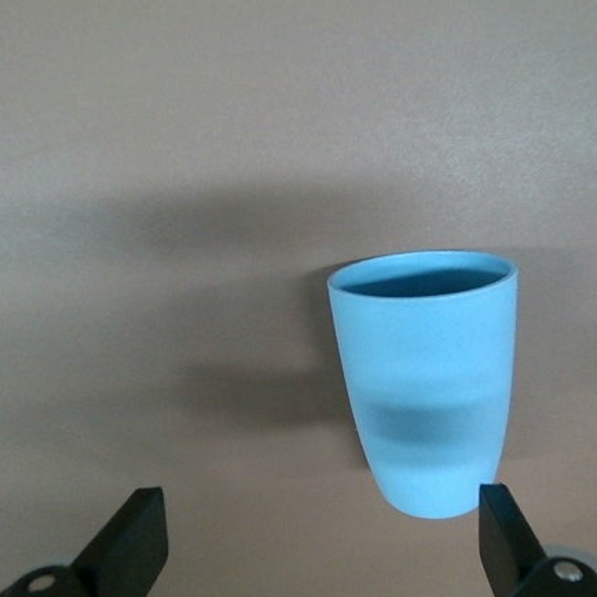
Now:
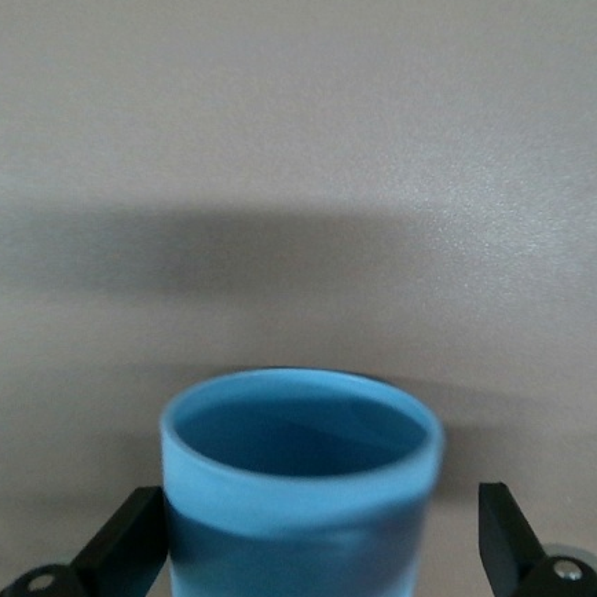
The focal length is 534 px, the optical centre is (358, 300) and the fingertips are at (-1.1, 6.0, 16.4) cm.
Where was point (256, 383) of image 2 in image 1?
[382, 264]
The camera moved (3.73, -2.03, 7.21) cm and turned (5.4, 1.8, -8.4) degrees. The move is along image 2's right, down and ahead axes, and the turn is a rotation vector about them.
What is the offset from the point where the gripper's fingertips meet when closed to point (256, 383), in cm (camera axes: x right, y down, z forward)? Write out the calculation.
Same point in image 1: (382, 264)
Lens distortion: small
Corrected for the turn = (382, 264) rotated by (-5.4, -1.8, 8.4) degrees = (367, 317)
Disparity in x = 367 - 256 = 111 px
Pixels from centre = 367 - 358 = 9 px
Depth = (focal length · move right - pixels from centre · move ahead) / disparity = (534 · 3.73 - 9 · 7.21) / 111 = (1991.82 - 64.89) / 111 = 1926.93 / 111 = 17.4 cm
Right of the camera = (x - centre x) · depth / focal length = (256 - 358) · 17.4 / 534 = -3.3 cm
Down from the camera = (y - centre y) · depth / focal length = (383 - 300) · 17.4 / 534 = 2.7 cm
Offset = (right, down, depth) - fingertips = (-3.3, 2.7, 17.4) - (-1.1, 6.0, 16.4) = (-2.2, -3.3, 1.0) cm
Between the fingers? no
